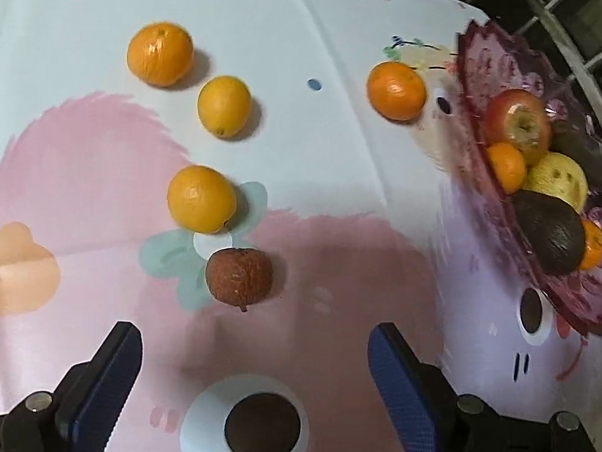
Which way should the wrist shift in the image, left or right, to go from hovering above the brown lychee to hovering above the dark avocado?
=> right
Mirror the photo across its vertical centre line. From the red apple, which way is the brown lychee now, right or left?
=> right
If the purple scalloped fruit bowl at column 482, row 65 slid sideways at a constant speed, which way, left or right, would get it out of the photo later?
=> left
